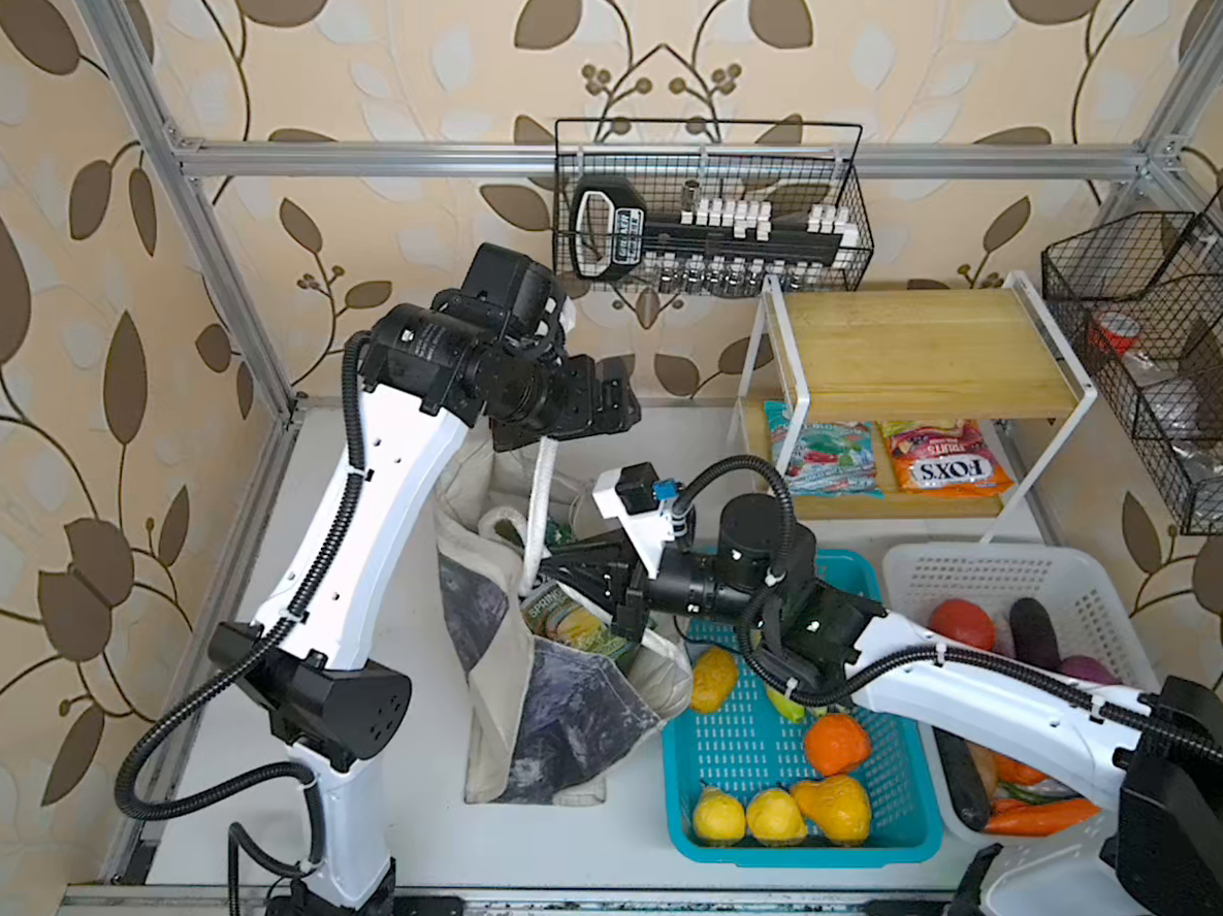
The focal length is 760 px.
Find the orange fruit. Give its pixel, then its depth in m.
(837, 745), 0.821 m
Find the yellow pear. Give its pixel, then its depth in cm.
(840, 806), 78.1 cm
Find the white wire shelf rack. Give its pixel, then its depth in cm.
(866, 395), 77.6 cm
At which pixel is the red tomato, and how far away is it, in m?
(962, 615), 0.936 m
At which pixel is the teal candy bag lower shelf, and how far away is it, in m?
(828, 460), 0.910 m
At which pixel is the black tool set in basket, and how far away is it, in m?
(715, 248), 0.852 m
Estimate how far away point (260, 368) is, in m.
1.194
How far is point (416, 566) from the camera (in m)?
0.792
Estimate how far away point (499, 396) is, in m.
0.544
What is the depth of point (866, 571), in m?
0.913
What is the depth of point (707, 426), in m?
1.210
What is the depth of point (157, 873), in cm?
80.0
